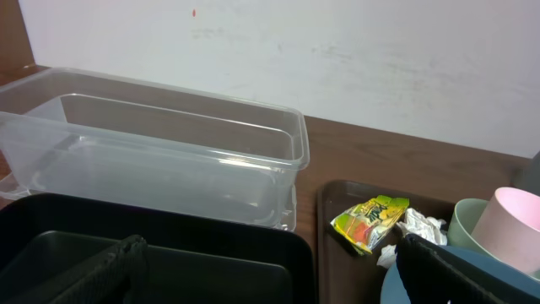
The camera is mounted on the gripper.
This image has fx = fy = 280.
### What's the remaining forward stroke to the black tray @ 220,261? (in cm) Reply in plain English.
Projected onto the approach axis, the distance from the fingertips to the black tray @ 220,261 comes to 12.1 cm.

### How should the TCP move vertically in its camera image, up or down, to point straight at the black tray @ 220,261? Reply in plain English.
In the camera picture, the jaws need to travel toward the black tray @ 220,261 by going down.

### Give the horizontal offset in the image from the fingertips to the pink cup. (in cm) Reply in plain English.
The off-center distance of the pink cup from the gripper centerline is 23.5 cm to the right.

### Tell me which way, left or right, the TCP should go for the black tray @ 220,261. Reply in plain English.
The side of the gripper that the black tray @ 220,261 is on is the left.

